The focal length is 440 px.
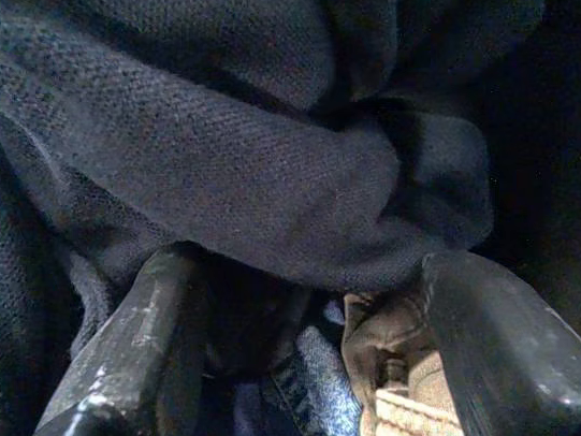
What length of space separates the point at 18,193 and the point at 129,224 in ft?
0.085

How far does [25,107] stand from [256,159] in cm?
3.5

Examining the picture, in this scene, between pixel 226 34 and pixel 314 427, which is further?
pixel 314 427

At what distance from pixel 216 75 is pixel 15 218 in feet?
0.181

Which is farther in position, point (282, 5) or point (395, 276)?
point (395, 276)

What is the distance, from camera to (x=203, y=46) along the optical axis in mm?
67

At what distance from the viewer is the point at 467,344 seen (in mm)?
78

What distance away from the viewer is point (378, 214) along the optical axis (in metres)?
0.088

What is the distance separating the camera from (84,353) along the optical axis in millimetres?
62

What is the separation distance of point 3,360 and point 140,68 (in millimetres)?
61

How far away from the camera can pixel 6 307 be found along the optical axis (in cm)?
8.5

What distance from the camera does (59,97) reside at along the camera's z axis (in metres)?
0.062

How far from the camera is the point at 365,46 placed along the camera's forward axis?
3.41 inches

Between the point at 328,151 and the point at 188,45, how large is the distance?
1.20 inches

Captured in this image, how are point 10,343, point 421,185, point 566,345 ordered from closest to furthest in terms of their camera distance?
point 566,345 < point 10,343 < point 421,185

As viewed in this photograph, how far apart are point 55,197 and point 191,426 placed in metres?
0.054

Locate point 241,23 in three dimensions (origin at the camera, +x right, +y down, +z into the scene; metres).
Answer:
(-0.008, -0.030, 0.068)

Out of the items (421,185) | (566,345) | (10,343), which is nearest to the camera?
(566,345)

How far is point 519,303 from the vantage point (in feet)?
0.233

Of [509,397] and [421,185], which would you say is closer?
[509,397]

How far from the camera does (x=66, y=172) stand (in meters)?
0.082

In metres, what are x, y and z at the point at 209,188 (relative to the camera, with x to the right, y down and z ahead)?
(-0.013, -0.005, 0.073)

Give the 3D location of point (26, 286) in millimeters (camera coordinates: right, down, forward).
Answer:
(-54, 14, 88)
